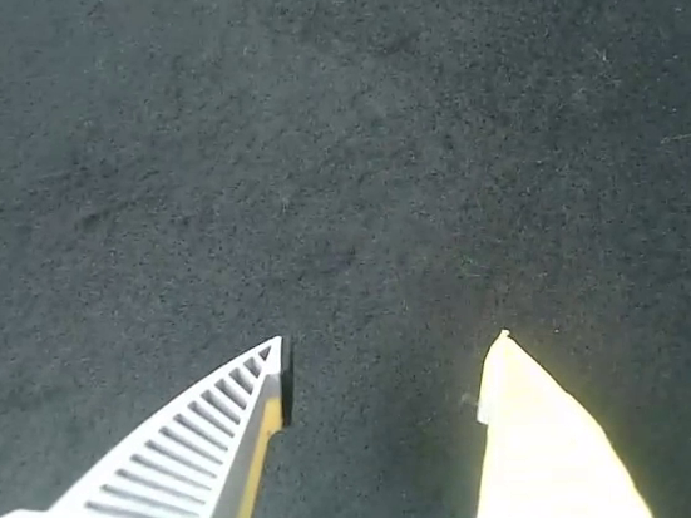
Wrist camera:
<question>What's the camera's distance to the table seen at (305, 152)?
[A] 8 inches
[B] 2 inches
[C] 17 inches
[D] 4 inches</question>
<answer>A</answer>
<question>Let me know the depth of point (169, 8).
[A] 16 inches
[B] 9 inches
[C] 29 inches
[D] 5 inches</question>
<answer>B</answer>
<question>Point (368, 185) is how far from the camera?
[A] 4 inches
[B] 15 inches
[C] 8 inches
[D] 2 inches</question>
<answer>C</answer>
<question>Could you estimate how far point (543, 388) is from the camera? Roughly is fine.</question>
<answer>4 inches.</answer>
<question>What's the depth of point (617, 477) in this frame?
[A] 3 inches
[B] 12 inches
[C] 6 inches</question>
<answer>A</answer>
<question>Determine whether point (247, 29) or point (384, 351) is closer to the camera.
[A] point (247, 29)
[B] point (384, 351)</question>
<answer>B</answer>
<question>What's the depth of point (162, 294) in this frame?
[A] 12 inches
[B] 7 inches</question>
<answer>B</answer>
